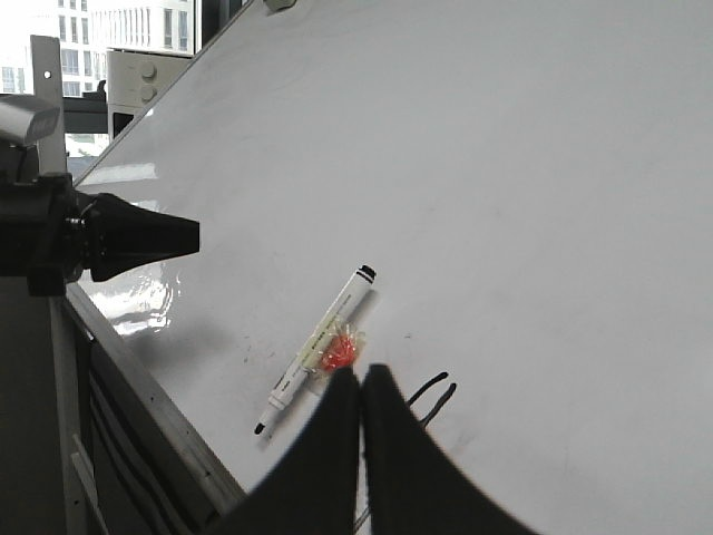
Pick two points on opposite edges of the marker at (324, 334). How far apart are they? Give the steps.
Actual size ≈ 14.2 cm
Edges: (255, 434), (370, 268)
Size in the image = √((370 − 255)² + (434 − 268)²) = 202 px
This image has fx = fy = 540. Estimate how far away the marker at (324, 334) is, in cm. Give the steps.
Distance = focal length × actual size ÷ size in the image = 540 × 14.2 ÷ 202 = 38.0 cm
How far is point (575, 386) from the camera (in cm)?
29.5
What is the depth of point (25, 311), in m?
0.947
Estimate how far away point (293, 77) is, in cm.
69.9
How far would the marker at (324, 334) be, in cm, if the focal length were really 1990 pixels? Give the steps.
Distance = focal length × actual size ÷ size in the image = 1990 × 14.2 ÷ 202 = 139.9 cm
